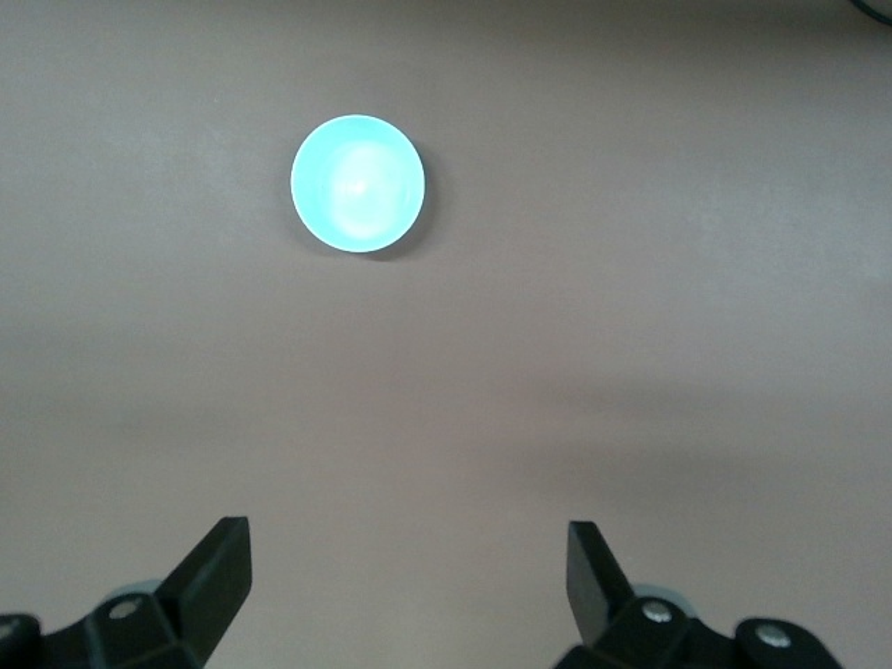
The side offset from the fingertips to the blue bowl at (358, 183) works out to 7.3 centimeters to the left.
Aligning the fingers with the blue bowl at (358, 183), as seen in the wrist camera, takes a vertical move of 16.5 centimeters up.
